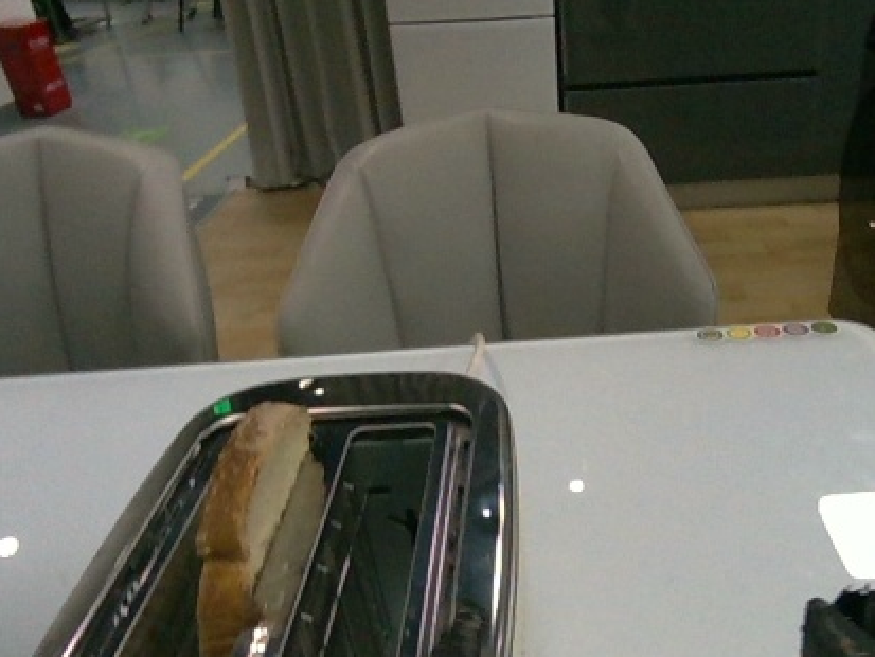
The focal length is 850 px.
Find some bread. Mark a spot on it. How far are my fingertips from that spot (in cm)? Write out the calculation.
Where the fingertips would meet: at (607, 621), depth ≈ 10.0 cm
Bread: at (268, 448), depth ≈ 29.3 cm
Ahead = object depth - fingertip depth = 29.3 - 10.0 = 19.3 cm
Right of the fingertips ≈ -10.3 cm
Down from the fingertips ≈ -1.7 cm
Straight-line distance = √(ahead² + right² + down²) = √(19.3² + (-10.3)² + (-1.7)²) = 21.9 cm
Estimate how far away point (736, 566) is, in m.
0.553
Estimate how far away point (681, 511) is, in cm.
60.2
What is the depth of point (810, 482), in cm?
62.1
